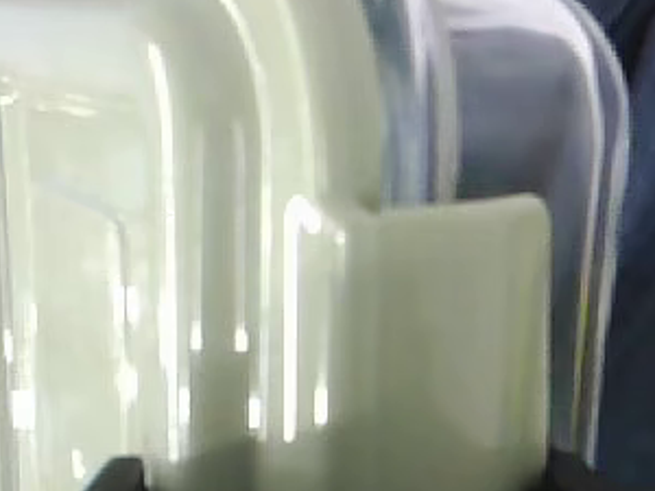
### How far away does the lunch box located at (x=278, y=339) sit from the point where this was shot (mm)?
The lunch box located at (x=278, y=339) sits about 94 mm away.

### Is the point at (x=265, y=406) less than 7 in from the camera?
Yes

